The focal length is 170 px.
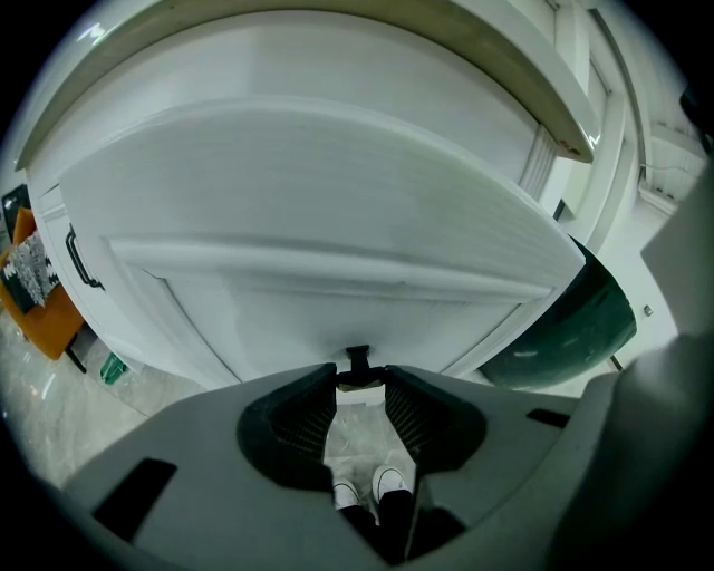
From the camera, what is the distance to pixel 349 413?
44.9cm

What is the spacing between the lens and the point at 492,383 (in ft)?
2.006

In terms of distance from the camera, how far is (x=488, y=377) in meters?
0.632

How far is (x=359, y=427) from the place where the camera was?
427 millimetres

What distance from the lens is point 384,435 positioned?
420 millimetres
